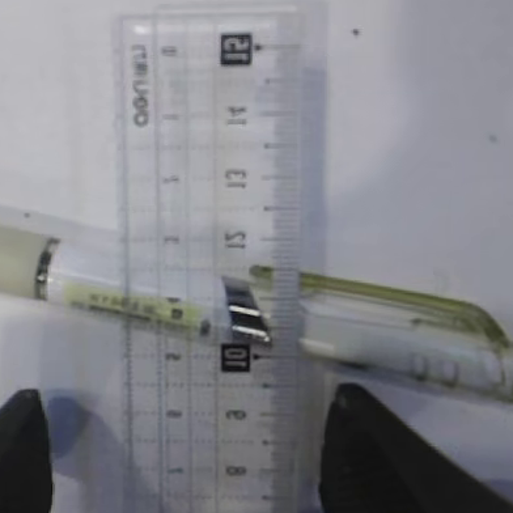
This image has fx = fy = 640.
The arm's lateral step to align the jaws with the pen located at (410, 335) is 0.039 meters right.
